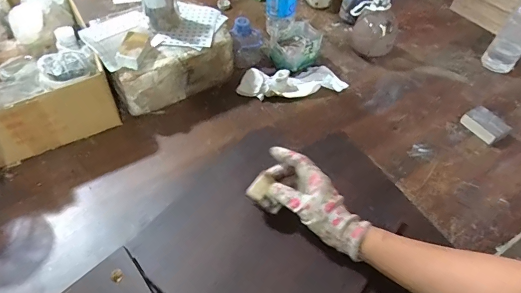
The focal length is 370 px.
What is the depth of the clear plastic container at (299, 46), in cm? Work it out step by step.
Edge pixels: (269, 46), (320, 46)
Real span: about 11.0 cm
Apparent span = 320 - 269 = 51 px
Depth = focal length * real span / apparent span = 370 * 11.0 / 51 = 79.8 cm
